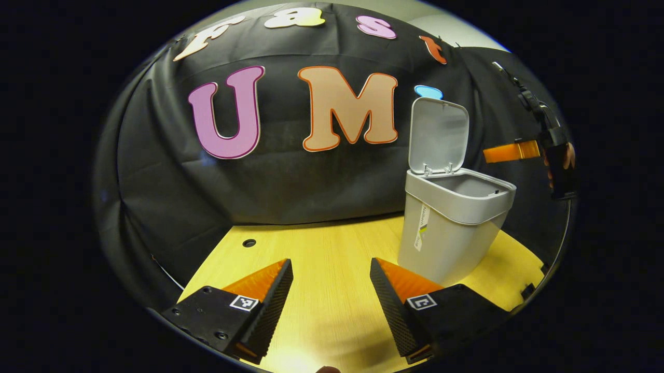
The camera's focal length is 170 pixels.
Operator: the depth at pixel (x=328, y=106), in cm? Just the number.
Robot: 42.2
Operator: Need the closer of pixel (x=414, y=297) and pixel (x=227, y=129) to the camera.
Robot: pixel (x=414, y=297)
Operator: Is the distance from the camera to pixel (x=235, y=222) greater than the distance to pixel (x=304, y=250)?
Robot: Yes
Operator: Tell me how far into the scene pixel (x=373, y=138) sits, measured from the camera. In cm, please. Just the number.
Robot: 49.3
Operator: From where this photo was taken, how far away is pixel (x=436, y=147), in cm? Just the number.
Robot: 30.0
